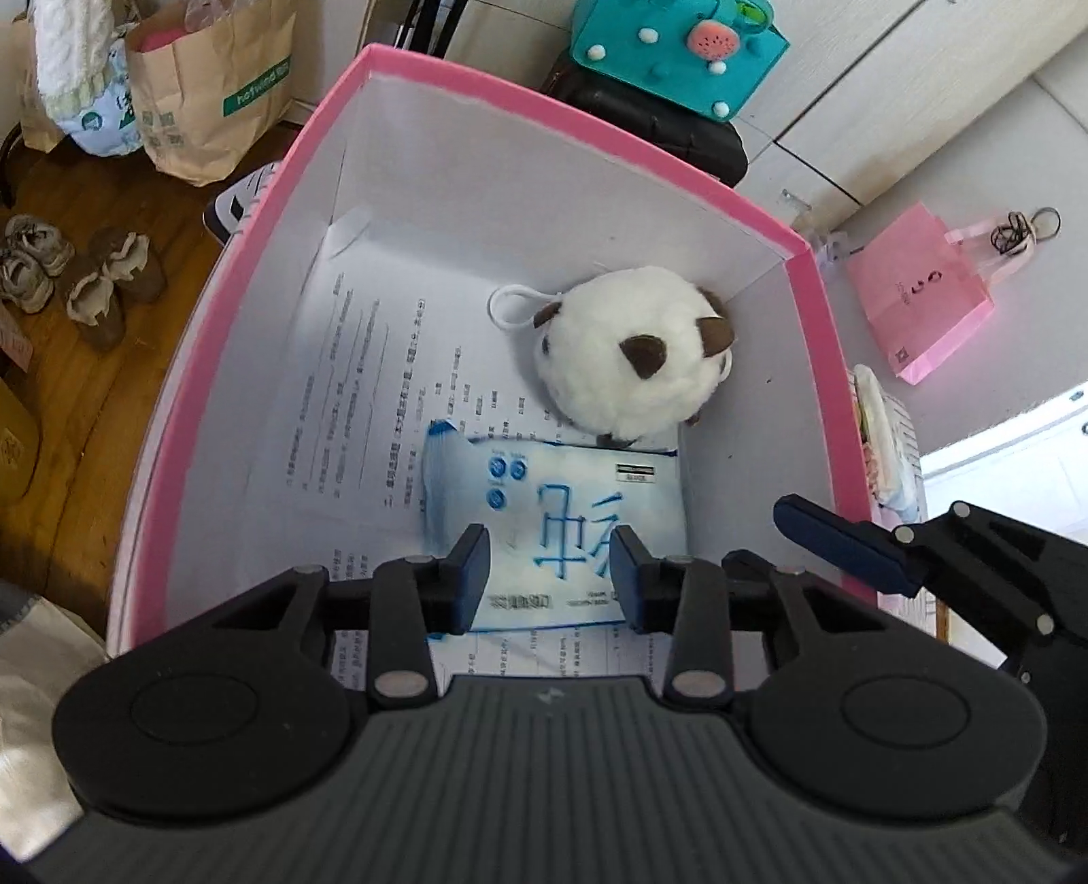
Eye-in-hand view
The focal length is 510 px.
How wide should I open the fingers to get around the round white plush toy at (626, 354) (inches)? Approximately 3.2 in
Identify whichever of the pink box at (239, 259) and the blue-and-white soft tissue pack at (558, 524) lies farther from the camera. The blue-and-white soft tissue pack
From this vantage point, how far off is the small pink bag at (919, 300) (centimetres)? Approximately 78.0 cm
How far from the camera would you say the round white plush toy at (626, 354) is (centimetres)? Approximately 18.5 cm
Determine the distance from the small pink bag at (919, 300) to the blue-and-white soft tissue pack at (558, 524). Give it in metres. Approximately 0.967 m
